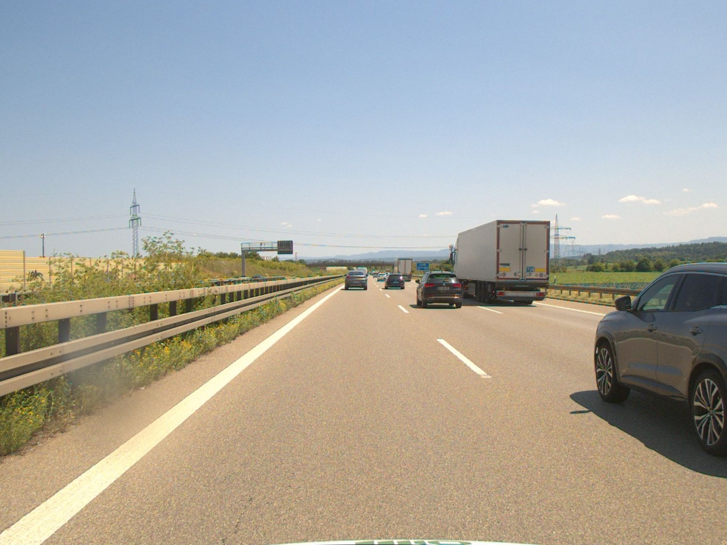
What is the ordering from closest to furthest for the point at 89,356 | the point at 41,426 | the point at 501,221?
the point at 41,426
the point at 89,356
the point at 501,221

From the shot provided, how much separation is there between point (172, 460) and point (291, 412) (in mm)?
2229

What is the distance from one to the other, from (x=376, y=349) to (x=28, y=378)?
8719 millimetres

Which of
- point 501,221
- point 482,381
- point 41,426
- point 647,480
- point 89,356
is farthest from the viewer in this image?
point 501,221

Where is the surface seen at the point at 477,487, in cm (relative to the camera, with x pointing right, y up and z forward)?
(83, -149, 534)

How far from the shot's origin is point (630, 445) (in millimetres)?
6631

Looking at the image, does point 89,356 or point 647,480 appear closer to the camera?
point 647,480

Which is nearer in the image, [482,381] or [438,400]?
[438,400]

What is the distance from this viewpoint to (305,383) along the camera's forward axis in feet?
34.1

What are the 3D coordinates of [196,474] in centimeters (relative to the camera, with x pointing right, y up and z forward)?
(-129, -150, 571)

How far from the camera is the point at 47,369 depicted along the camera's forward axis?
741cm

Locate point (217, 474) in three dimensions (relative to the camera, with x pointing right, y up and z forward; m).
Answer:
(-1.13, -1.49, 5.70)

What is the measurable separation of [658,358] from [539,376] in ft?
12.1

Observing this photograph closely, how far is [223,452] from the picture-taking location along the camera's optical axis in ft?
20.8

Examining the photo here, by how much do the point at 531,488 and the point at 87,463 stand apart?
354 cm

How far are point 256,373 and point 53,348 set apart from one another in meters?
3.44

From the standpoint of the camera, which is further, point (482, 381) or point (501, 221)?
point (501, 221)

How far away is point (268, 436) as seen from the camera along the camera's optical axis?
23.0ft

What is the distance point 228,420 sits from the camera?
7.69 meters

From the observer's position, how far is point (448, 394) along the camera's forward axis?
9.30 metres

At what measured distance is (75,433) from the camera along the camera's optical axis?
7.08 metres

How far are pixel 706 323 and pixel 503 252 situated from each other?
91.7ft

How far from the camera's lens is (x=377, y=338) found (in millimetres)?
17541
